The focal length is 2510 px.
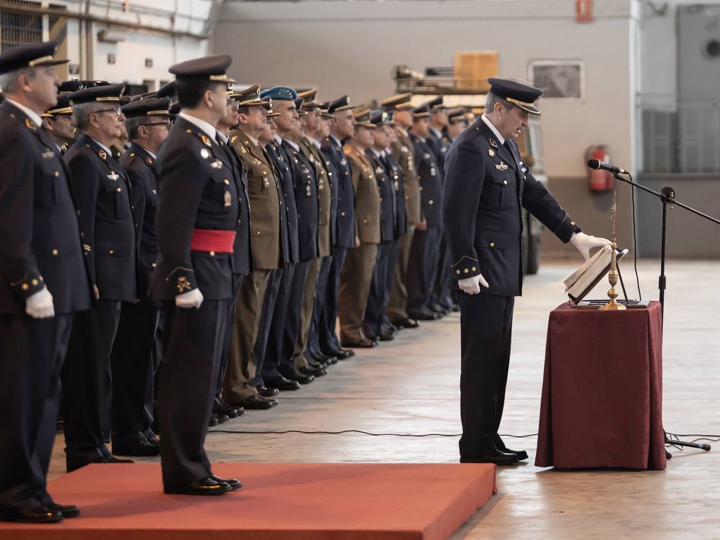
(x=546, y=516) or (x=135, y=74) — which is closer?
(x=546, y=516)

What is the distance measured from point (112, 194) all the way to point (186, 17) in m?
19.6

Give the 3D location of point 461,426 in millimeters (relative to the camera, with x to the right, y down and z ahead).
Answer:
(489, 754, 12061)

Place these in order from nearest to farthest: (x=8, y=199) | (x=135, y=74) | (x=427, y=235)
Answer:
(x=8, y=199) < (x=427, y=235) < (x=135, y=74)

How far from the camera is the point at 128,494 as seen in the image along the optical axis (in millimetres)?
8876

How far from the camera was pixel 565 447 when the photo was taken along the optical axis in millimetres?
10253

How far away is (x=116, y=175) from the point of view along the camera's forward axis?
10.6 metres

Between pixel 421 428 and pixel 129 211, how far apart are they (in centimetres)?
238

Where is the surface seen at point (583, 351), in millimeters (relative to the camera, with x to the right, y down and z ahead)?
(902, 328, 10133)

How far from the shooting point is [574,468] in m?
10.3

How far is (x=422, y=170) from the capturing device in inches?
824

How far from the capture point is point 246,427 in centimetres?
1254

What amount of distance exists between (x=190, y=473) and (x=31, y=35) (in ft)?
42.8

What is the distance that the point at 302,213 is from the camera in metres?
15.0

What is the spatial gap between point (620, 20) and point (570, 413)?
23.5 m

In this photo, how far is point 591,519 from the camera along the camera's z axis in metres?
8.88

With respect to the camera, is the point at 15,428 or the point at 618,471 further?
the point at 618,471

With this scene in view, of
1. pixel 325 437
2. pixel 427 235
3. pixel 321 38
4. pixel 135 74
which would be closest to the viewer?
pixel 325 437

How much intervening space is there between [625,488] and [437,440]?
7.34 ft

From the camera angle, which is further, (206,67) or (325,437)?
(325,437)

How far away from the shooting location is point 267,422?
42.0ft

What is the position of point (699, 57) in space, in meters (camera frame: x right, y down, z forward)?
(4.74, -2.96, 35.03)

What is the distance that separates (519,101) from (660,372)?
1.28m
